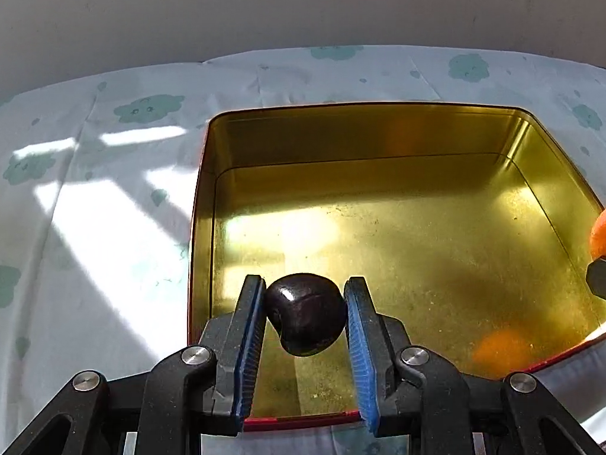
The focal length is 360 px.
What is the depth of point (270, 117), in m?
0.219
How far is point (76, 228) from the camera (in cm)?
21.5
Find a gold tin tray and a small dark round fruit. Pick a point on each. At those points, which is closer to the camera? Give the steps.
Gold tin tray: at (464, 216), depth ≈ 23.0 cm
Small dark round fruit: at (306, 307), depth ≈ 10.6 cm
Compare the depths: 10.6 < 23.0
Closer: small dark round fruit
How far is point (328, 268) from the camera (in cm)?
20.2
